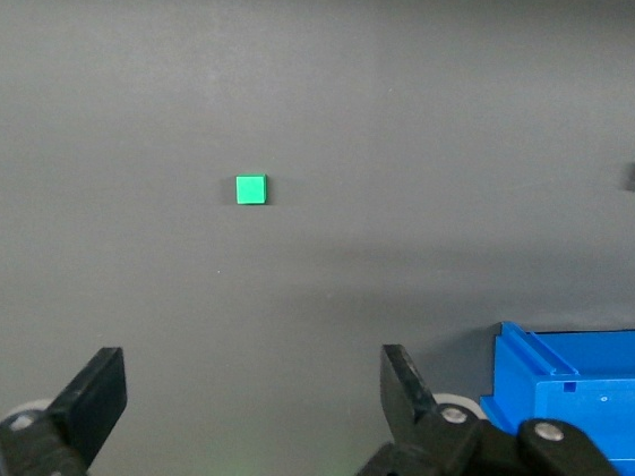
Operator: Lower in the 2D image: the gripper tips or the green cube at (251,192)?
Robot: the gripper tips
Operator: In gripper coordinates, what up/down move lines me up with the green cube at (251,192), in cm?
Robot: up: 4.8 cm
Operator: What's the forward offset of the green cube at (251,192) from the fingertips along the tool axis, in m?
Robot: approximately 0.409 m
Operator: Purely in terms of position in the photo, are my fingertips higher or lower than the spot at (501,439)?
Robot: higher
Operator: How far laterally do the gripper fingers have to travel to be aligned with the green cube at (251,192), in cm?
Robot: left: 2.9 cm
